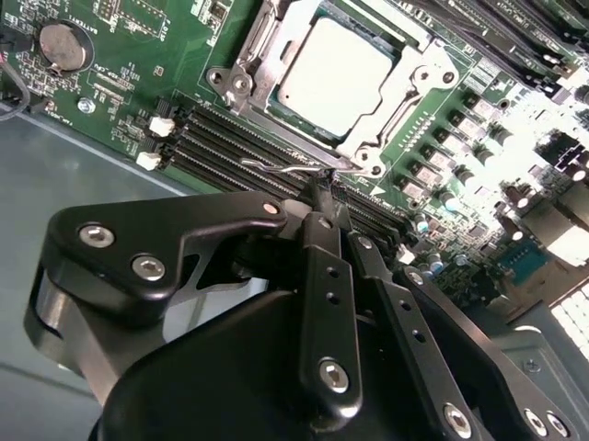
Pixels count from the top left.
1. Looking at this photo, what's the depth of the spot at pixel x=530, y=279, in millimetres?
Somewhere near 213 mm.
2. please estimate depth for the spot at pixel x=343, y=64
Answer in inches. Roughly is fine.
Roughly 6 in.
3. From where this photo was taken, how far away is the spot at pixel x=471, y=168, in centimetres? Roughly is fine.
Around 19 cm.
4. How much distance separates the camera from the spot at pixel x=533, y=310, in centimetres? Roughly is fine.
I'd say 20 cm.
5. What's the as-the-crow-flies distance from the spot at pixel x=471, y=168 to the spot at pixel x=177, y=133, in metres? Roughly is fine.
My estimate is 0.15 m.
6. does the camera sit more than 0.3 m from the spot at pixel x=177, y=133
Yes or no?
No
